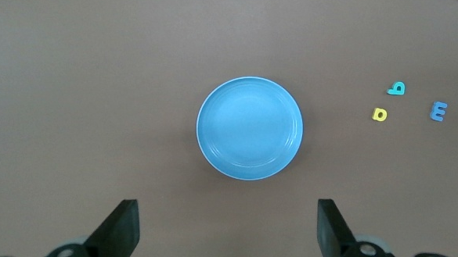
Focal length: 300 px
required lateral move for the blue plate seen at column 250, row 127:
Right.
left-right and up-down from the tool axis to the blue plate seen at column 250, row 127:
Right 1.3 cm, down 4.3 cm.
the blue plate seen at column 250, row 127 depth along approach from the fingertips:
41.5 cm.
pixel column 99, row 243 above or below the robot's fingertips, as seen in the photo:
Below.
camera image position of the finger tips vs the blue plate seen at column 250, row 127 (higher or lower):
Lower.
